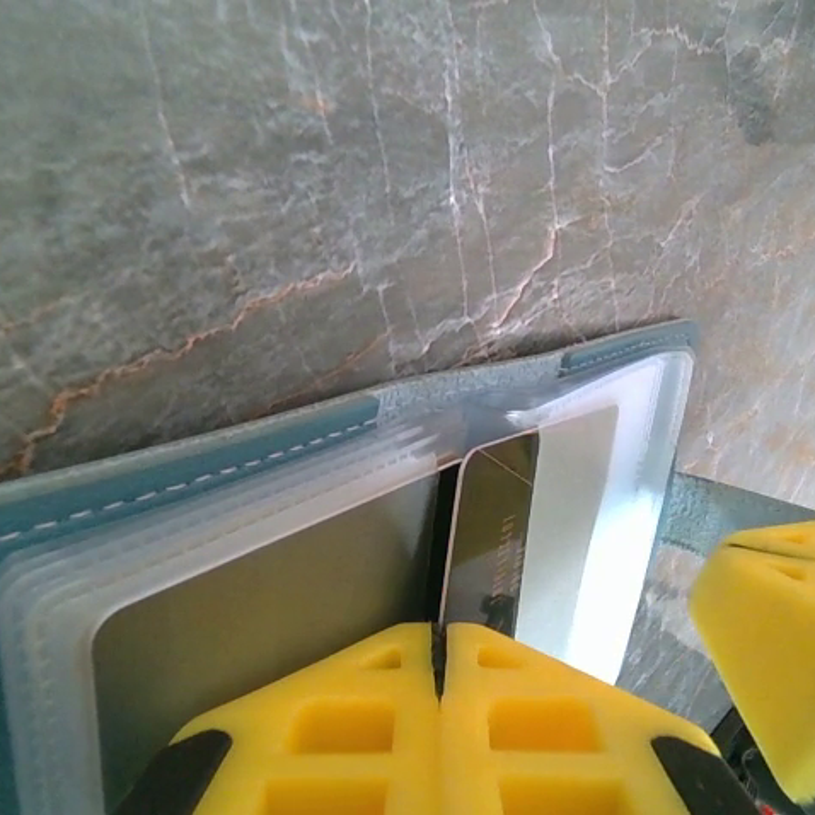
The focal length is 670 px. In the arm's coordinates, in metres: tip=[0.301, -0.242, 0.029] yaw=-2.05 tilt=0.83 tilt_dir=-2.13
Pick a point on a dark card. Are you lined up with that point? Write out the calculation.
Dark card: pixel (493, 541)
Going straight down, the gripper lands at: (408, 636)
Error right in the image: about 0.017 m
Error up in the image: about 0.008 m
Image right, in the arm's axes = (cos(yaw), sin(yaw)) = (cos(-2.05), sin(-2.05)) = (-0.461, -0.887)
Image up, in the arm's axes = (-sin(yaw), cos(yaw)) = (0.887, -0.461)
Move = error right * image right + error up * image up = 0.017 * (-0.461, -0.887) + 0.008 * (0.887, -0.461) = (-0.001, -0.019) m
New position = tip + move = (0.301, -0.242) + (-0.001, -0.019) = (0.300, -0.261) m
Distance to move = sqrt((-0.001)^2 + (-0.019)^2) = 0.019 m
Lined up (within 0.02 m)? 0.019 < 0.02, so yes
